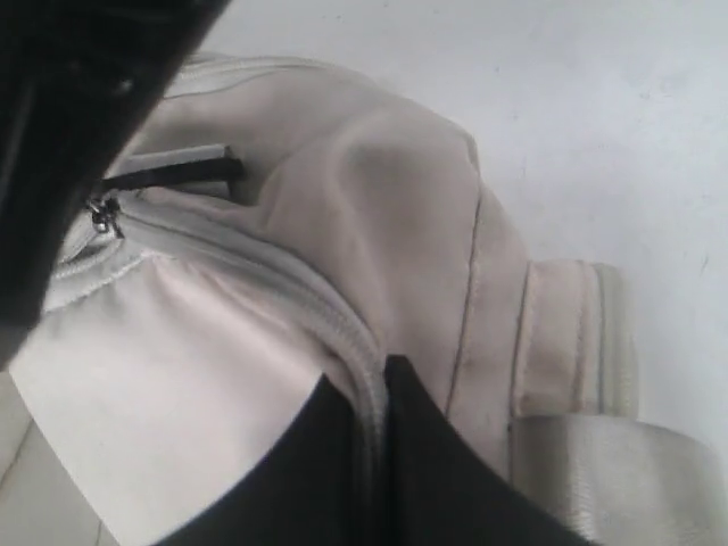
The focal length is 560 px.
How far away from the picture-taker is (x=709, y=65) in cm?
31.6

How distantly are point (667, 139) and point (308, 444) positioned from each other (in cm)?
28.5

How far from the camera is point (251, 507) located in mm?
67

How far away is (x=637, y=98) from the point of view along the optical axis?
0.31 m

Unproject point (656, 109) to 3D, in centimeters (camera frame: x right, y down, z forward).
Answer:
(16.0, -7.5, 30.7)

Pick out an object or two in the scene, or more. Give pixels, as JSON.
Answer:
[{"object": "strap handle", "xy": [620, 479]}, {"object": "zipper slider", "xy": [106, 215]}]

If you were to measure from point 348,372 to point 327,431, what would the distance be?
0.069 ft

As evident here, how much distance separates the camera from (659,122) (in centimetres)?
30.3

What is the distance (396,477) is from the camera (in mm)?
80

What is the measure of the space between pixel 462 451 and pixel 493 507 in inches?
0.56

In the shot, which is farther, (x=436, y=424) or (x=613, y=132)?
(x=613, y=132)

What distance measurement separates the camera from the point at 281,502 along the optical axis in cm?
6.8

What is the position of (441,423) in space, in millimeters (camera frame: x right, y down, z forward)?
(13, 28, 88)

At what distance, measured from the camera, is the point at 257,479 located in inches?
2.89

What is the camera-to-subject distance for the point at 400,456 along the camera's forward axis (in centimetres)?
8.1

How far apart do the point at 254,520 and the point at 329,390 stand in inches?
1.42
